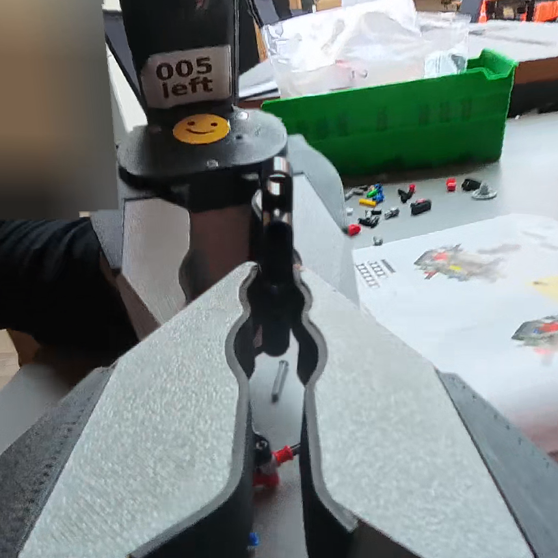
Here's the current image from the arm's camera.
Could you figure out which of pixel <491, 522> and pixel <12, 310> is farther away?
Answer: pixel <12, 310>
How far is pixel <12, 310> to pixel <132, 497>? No need to be exact. Don't use digits.
Answer: thirty-six centimetres
Pixel <34, 480> is how far from pixel <181, 114>? No need to be exact. Don't use digits.
Answer: twenty-one centimetres
